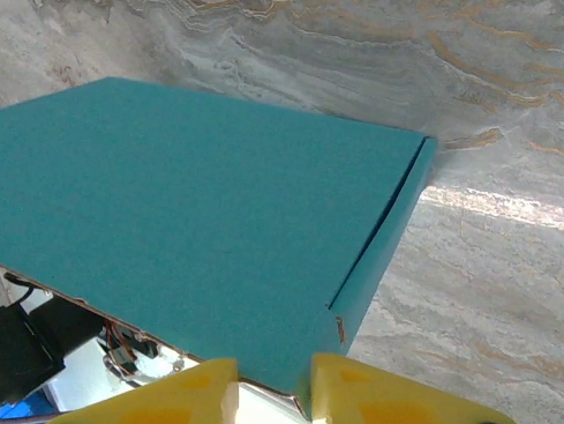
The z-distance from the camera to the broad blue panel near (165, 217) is 0.15 meters.
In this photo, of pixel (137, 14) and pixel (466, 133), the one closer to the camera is pixel (466, 133).
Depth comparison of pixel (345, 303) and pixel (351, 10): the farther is pixel (351, 10).
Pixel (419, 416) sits 0.07 meters from the camera.
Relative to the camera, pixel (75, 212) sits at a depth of 0.15 meters.
